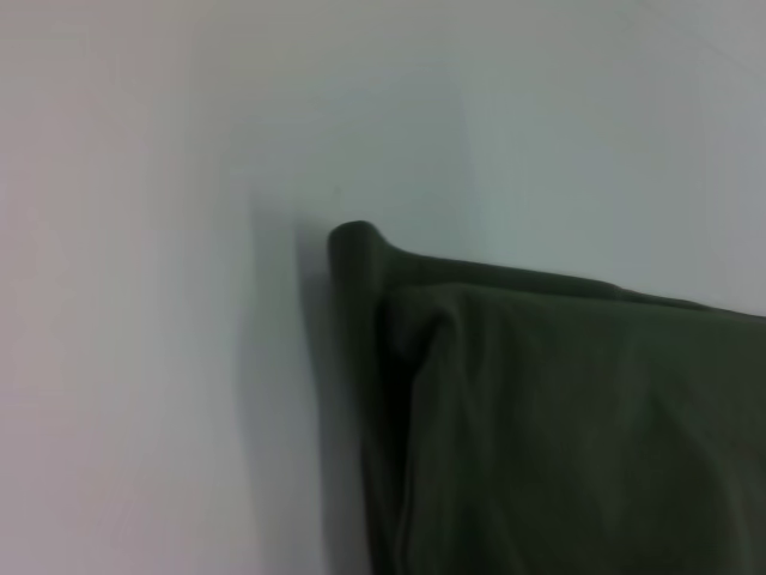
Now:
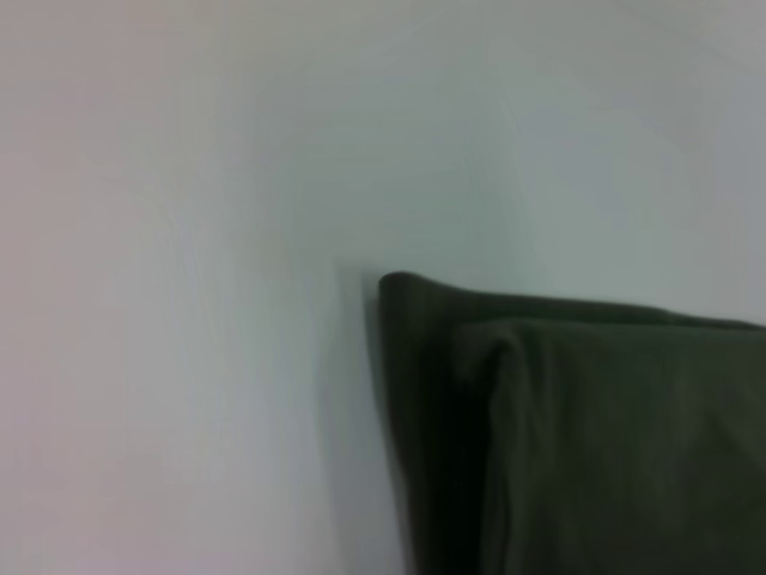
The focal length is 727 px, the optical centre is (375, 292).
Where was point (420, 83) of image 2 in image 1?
[366, 30]
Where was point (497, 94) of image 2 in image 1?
[448, 49]
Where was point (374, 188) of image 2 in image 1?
[308, 141]
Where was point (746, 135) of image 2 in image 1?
[701, 114]
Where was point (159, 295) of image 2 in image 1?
[48, 245]
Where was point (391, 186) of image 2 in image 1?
[329, 139]
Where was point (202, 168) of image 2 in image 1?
[108, 103]
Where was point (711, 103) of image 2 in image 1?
[668, 78]
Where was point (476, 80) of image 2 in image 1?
[427, 33]
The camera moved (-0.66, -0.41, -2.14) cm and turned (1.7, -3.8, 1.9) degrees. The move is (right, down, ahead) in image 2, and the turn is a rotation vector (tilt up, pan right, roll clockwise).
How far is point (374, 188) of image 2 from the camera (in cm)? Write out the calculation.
In image 1: (308, 141)
Lens distortion: small
Corrected for the turn = (308, 141) rotated by (-1.7, 3.8, -1.9) degrees = (352, 165)
Parallax in y = 165 - 188 = -23 px
Pixels from centre = 165 - 292 = -127 px
Depth = (focal length * move down - pixels from centre * move ahead) / parallax = (727 * (-0.41) - (-127) * (-2.14)) / (-23) = (-298.07 - 271.78) / (-23) = -569.85 / (-23) = 24.8 cm
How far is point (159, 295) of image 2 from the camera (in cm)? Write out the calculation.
In image 1: (48, 245)
Lens distortion: small
Corrected for the turn = (48, 245) rotated by (-1.7, 3.8, -1.9) degrees = (104, 277)
Parallax in x = 104 - 159 = -55 px
Pixels from centre = 104 - 375 = -271 px
Depth = (focal length * move right - pixels from centre * move ahead) / parallax = (727 * (-0.66) - (-271) * (-2.14)) / (-55) = (-479.82 - 579.94) / (-55) = -1059.76 / (-55) = 19.3 cm
